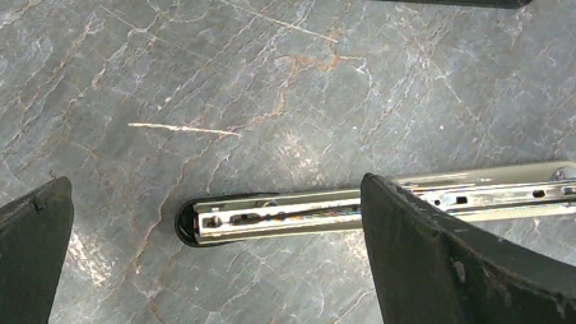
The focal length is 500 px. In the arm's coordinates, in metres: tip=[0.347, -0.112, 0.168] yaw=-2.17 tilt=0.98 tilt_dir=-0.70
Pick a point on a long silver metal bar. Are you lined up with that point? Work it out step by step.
Long silver metal bar: pixel (482, 194)
Going straight down, the gripper lands at: (179, 184)
Gap right in the image: about 0.188 m
Gap up in the image: about -0.009 m
Image right, in the arm's axes = (cos(yaw), sin(yaw)) = (cos(-2.17), sin(-2.17)) = (-0.564, -0.826)
Image up, in the arm's axes = (-sin(yaw), cos(yaw)) = (0.826, -0.564)
Move = gap right * image right + gap up * image up = 0.188 * (-0.564, -0.826) + (-0.009) * (0.826, -0.564) = (-0.113, -0.150) m
Target = tip + move = (0.347, -0.112) + (-0.113, -0.150) = (0.234, -0.262) m
Length of the move = sqrt((-0.113)^2 + (-0.150)^2) = 0.188 m
Lined up (within 0.02 m)? 0.188 >= 0.02, so no
